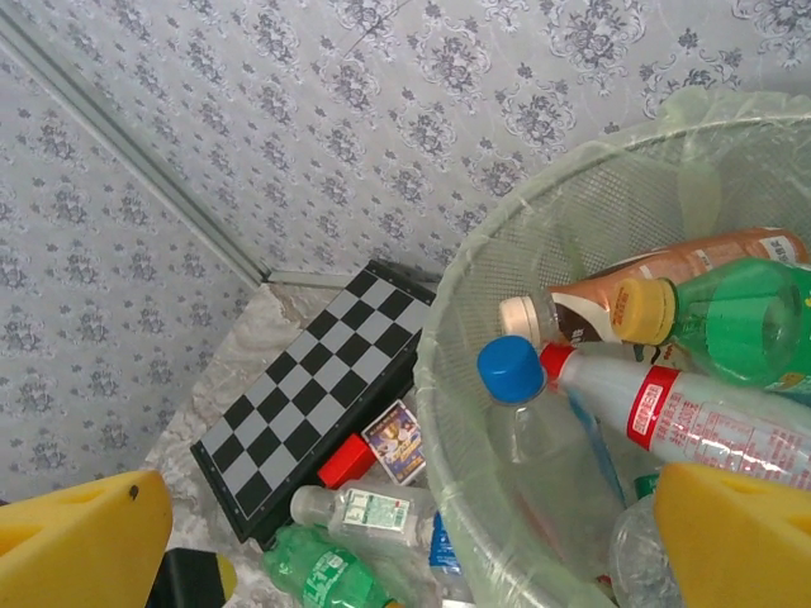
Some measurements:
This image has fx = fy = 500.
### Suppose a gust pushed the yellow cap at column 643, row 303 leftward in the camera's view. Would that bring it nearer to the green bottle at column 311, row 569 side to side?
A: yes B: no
A: yes

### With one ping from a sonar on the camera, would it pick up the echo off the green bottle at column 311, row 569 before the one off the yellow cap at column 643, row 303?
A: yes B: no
B: no

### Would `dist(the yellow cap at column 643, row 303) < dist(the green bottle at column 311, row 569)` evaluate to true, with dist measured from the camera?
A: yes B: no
A: yes

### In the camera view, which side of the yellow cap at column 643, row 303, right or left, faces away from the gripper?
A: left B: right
B: right

